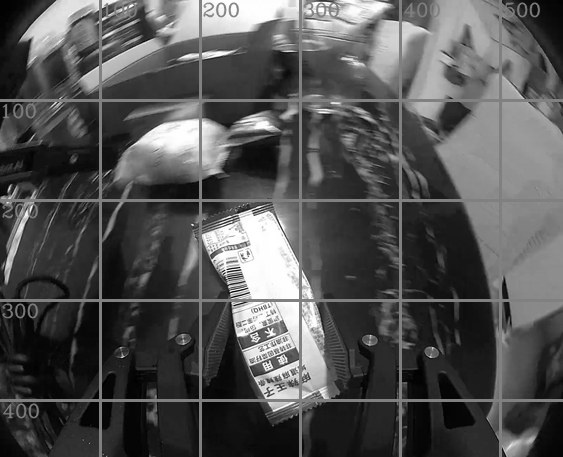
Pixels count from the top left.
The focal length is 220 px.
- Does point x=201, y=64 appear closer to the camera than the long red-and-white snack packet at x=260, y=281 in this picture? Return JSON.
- {"value": false}
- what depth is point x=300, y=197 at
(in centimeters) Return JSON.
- {"value_cm": 17.1}
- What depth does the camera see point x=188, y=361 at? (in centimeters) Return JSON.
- {"value_cm": 6.6}
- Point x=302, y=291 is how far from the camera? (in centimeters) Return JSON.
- {"value_cm": 11.8}
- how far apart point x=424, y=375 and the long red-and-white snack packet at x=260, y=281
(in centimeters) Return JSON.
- {"value_cm": 9.5}
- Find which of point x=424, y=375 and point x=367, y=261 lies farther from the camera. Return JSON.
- {"value": "point x=367, y=261"}
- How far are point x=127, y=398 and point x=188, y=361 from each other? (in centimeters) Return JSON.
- {"value_cm": 2.8}
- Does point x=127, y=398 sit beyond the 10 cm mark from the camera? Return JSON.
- {"value": false}
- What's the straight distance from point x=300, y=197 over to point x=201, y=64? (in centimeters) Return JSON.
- {"value_cm": 17.2}
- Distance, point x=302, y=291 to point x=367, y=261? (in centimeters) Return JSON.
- {"value_cm": 5.9}
